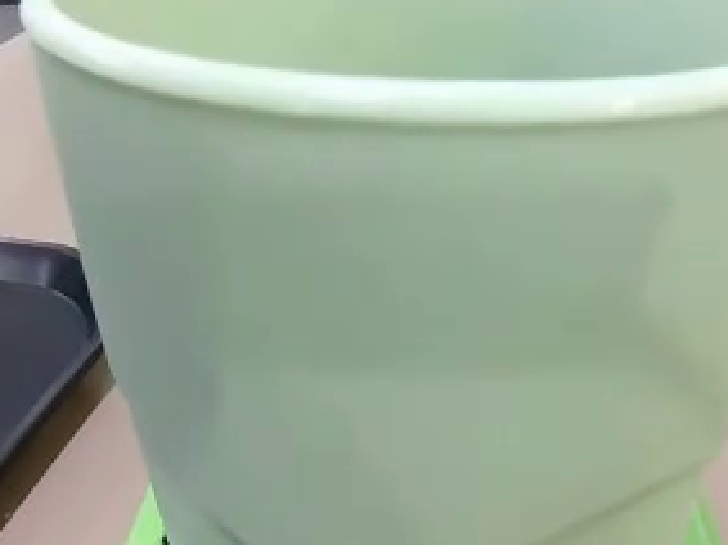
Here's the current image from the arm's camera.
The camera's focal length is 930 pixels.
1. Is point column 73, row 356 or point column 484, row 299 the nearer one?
Point column 484, row 299
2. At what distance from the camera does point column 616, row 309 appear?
6.3 centimeters
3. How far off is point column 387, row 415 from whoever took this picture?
6.7 centimeters
